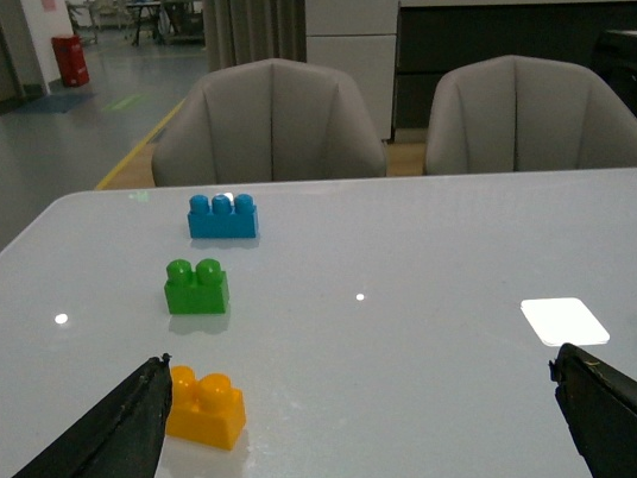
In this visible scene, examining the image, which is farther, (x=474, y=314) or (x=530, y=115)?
(x=530, y=115)

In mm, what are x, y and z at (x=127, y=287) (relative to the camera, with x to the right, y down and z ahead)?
(-239, 60, 587)

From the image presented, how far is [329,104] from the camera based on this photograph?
1012 mm

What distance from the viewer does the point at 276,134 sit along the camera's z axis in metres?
1.049

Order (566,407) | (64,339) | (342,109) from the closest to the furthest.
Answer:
(566,407) → (64,339) → (342,109)

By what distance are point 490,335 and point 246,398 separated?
0.259m

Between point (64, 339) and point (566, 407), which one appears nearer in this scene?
point (566, 407)

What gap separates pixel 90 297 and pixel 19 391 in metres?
0.150

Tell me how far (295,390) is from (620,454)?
14.67 inches

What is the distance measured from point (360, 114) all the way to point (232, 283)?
54.5 centimetres

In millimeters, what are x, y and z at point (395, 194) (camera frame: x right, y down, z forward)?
(135, -78, 847)

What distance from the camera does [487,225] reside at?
0.727m

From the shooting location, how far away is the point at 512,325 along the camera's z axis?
51.0 centimetres

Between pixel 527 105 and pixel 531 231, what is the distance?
0.450 metres

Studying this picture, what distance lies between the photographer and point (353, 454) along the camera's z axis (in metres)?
0.372

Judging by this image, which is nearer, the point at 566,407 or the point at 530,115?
the point at 566,407

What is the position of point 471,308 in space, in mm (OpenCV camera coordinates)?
(173, 79, 540)

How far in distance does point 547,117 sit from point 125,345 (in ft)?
3.153

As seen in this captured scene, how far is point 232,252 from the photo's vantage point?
2.167 feet

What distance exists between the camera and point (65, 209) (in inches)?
31.81

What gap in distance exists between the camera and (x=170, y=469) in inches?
14.12

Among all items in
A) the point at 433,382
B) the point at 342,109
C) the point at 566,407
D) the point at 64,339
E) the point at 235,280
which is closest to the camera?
the point at 566,407

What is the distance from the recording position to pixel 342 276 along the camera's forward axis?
1.977 ft
